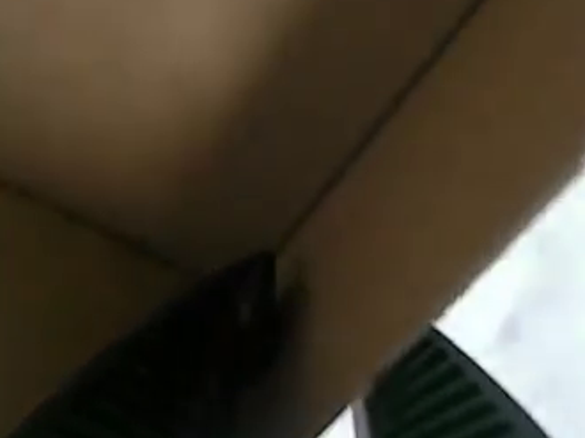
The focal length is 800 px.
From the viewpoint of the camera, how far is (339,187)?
0.139 m

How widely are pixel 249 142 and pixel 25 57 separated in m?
0.039

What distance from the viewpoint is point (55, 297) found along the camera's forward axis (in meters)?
0.134

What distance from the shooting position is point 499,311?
0.151 metres

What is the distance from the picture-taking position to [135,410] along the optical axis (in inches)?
3.95

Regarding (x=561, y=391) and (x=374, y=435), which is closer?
(x=374, y=435)

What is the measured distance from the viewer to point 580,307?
0.150 m

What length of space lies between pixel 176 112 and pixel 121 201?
0.066 ft

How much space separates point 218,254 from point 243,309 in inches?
1.12

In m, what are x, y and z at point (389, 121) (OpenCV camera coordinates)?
(0.016, -0.017, 0.134)

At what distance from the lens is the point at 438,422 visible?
0.098m

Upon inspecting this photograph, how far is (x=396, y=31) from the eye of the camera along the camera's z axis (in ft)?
0.416

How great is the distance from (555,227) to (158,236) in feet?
0.237

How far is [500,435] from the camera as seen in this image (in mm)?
96

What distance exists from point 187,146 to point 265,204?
1.7cm

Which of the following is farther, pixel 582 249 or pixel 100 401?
pixel 582 249

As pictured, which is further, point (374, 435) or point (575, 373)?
point (575, 373)

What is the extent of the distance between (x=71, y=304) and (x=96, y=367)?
0.103 ft

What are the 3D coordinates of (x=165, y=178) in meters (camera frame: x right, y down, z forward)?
(-0.022, -0.007, 0.142)

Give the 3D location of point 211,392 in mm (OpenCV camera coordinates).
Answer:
(-11, 23, 107)

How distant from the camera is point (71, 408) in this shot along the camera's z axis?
0.099 metres
